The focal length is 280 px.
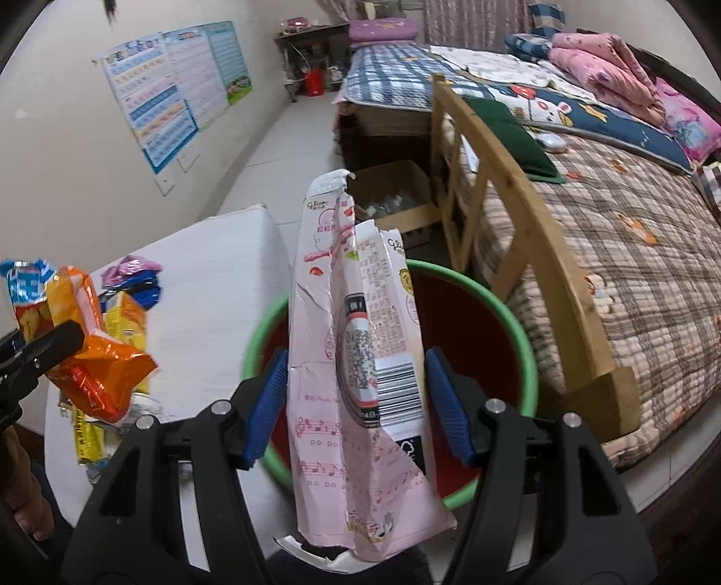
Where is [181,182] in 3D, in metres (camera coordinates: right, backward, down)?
(-0.755, -0.964, -0.430)

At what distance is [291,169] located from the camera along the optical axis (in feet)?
4.453

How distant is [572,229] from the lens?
13.90 inches

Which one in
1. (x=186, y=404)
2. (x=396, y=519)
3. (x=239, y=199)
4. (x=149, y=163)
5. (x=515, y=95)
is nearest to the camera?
(x=396, y=519)

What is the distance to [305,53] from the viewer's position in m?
1.962

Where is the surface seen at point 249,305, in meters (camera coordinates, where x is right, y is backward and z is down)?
(-0.125, -0.303, 0.026)

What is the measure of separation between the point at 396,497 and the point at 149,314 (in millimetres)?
399

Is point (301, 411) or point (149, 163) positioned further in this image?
point (149, 163)

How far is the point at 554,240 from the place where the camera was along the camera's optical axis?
7.83 inches

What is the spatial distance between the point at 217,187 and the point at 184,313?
1.171 metres

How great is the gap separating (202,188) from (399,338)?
1347 millimetres

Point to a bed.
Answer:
(631, 252)

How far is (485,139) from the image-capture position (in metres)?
0.318

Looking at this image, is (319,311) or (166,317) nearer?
(319,311)

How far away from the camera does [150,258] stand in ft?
1.283

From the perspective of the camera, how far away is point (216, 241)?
0.379 metres

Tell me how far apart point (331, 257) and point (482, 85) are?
901 mm

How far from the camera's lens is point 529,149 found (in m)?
0.446
